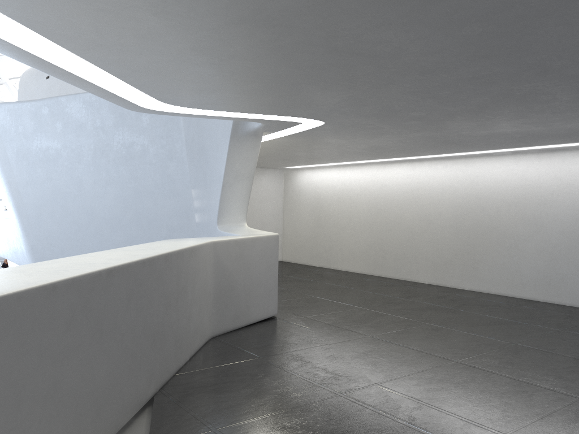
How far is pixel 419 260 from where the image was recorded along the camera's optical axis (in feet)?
51.5

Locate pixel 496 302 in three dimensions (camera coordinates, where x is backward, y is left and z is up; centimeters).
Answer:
(-1252, -517, -214)

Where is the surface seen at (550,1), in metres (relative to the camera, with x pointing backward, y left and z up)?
(-3.91, -2.04, 1.68)

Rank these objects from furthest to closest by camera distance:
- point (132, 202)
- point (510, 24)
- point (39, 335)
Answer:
point (132, 202), point (510, 24), point (39, 335)

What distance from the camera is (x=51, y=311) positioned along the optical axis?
12.4ft

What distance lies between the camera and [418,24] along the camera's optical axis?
4345 millimetres

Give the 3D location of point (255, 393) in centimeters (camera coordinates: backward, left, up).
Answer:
(-611, 42, -215)

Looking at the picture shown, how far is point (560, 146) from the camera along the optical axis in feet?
39.0

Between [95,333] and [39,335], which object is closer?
[39,335]

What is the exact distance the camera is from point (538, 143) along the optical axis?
1144 cm

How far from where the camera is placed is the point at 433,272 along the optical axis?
15303 mm

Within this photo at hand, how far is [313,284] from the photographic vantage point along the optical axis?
14849 millimetres

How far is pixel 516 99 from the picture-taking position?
7204 mm

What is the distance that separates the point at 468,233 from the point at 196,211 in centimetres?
776

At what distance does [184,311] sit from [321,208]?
12586 millimetres

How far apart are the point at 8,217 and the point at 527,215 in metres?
18.1

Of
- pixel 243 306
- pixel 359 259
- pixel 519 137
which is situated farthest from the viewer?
pixel 359 259

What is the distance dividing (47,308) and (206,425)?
7.45 ft

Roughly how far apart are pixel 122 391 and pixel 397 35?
4.40 metres

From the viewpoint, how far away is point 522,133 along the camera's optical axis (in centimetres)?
1014

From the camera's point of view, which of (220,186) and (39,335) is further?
(220,186)

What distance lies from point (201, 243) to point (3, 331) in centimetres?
473

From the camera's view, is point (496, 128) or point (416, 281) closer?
point (496, 128)
